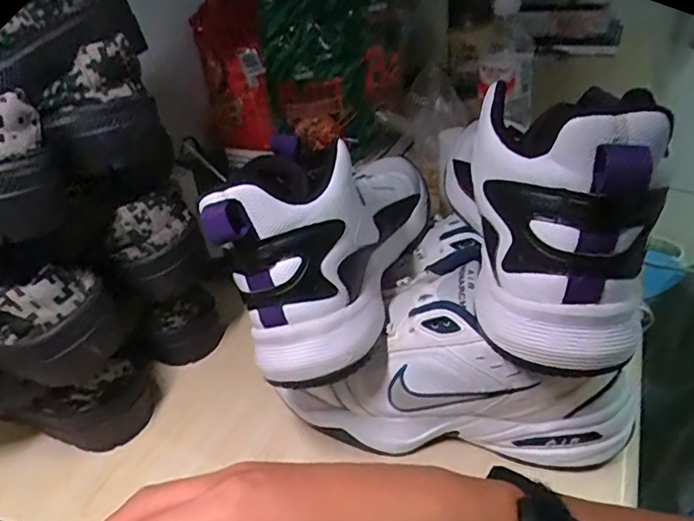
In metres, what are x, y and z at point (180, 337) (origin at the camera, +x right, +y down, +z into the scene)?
(-0.151, 0.070, 0.496)

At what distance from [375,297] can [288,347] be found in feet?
0.266

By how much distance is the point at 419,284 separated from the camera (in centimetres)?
41.8

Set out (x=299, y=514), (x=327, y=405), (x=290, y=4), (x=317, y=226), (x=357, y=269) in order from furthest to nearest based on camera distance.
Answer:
(x=290, y=4) > (x=327, y=405) > (x=357, y=269) > (x=317, y=226) > (x=299, y=514)

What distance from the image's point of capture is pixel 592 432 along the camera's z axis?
0.369 meters

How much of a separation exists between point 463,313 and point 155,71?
0.618 m

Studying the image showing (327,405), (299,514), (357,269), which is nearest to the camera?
(299,514)

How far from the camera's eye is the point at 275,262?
0.333m

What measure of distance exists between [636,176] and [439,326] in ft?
0.511

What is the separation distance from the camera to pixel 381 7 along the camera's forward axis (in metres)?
0.714

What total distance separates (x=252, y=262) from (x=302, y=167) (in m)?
0.436

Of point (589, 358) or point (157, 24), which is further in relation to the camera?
point (157, 24)

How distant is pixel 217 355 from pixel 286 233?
0.753 feet

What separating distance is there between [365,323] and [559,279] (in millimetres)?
135

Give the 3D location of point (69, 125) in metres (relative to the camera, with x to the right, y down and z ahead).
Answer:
(-0.185, -0.090, 0.361)

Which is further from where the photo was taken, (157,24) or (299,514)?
(157,24)

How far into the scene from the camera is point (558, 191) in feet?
0.866

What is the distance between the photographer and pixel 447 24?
1.159 meters

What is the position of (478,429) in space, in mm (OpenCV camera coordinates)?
(91, 117, 388)

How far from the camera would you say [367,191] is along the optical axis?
1.431 ft

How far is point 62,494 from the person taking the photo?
1.289ft

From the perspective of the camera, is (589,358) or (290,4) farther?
(290,4)

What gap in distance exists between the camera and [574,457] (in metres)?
0.376
